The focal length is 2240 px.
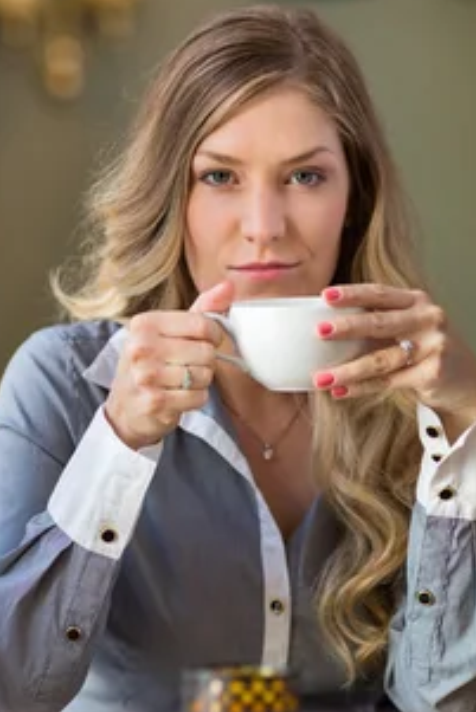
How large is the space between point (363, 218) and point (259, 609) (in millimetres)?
431

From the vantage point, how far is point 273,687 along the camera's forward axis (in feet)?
5.24

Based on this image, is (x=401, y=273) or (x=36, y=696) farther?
(x=401, y=273)

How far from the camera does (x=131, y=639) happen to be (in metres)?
2.03

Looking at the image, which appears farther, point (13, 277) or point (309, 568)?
point (13, 277)

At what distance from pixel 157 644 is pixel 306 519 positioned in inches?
7.3

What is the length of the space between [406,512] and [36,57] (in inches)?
199

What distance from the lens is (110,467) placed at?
1.82 metres

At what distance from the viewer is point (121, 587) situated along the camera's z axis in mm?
2037

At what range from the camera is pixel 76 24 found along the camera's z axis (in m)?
6.98

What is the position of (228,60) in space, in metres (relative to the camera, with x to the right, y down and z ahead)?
(-0.01, -0.28, 2.14)

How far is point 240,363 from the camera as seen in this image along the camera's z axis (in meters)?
1.78

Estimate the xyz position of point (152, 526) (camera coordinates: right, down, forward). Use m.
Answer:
(-0.08, 0.16, 2.05)

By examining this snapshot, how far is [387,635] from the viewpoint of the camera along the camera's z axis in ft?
6.62

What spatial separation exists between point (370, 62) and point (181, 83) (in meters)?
5.04

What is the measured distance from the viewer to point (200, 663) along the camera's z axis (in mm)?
2021

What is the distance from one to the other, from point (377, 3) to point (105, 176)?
16.2 ft

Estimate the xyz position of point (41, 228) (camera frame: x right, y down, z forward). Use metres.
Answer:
(-0.61, -0.40, 7.00)

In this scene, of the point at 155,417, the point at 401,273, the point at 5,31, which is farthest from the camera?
the point at 5,31

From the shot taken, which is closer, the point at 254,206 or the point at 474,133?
the point at 254,206

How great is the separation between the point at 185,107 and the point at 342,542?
1.44 feet

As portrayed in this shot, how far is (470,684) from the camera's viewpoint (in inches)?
76.8

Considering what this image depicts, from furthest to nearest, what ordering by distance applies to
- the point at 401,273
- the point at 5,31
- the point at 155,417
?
the point at 5,31
the point at 401,273
the point at 155,417
